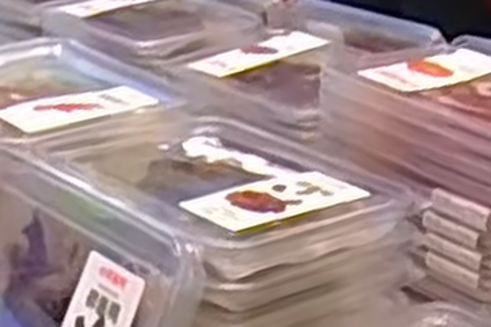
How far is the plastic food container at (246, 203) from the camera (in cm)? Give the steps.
Edge pixels: (114, 190), (400, 190)
Actual size: about 17.1 cm
Size in pixels = 400 - 114 = 286 px
Focal length: about 1070 px
Depth = focal length * actual size / size in pixels = 1070 * 17.1 / 286 = 64.0 cm
